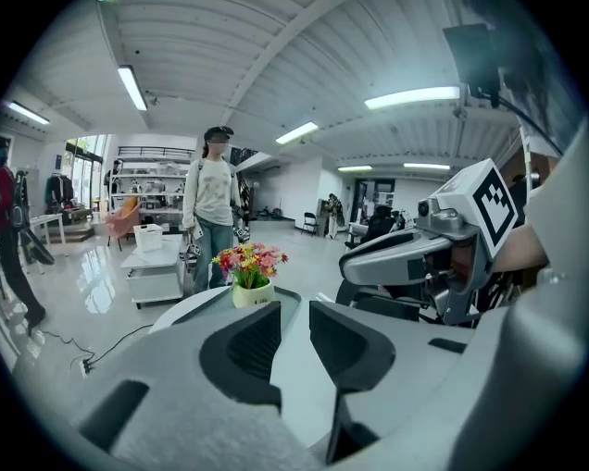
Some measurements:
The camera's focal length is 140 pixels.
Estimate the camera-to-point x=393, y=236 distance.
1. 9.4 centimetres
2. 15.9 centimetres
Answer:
2.
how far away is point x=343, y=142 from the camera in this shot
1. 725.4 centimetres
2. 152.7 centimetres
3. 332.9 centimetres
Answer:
3.
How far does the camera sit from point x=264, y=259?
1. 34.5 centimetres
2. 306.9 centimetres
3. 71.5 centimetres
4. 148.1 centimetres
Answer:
1.
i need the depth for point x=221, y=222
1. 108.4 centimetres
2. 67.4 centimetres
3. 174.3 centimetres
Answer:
1.
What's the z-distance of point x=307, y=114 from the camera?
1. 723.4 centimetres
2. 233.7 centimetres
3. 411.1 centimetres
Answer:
2.
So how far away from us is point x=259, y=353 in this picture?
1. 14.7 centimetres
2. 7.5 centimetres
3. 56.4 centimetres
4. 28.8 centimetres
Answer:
2.
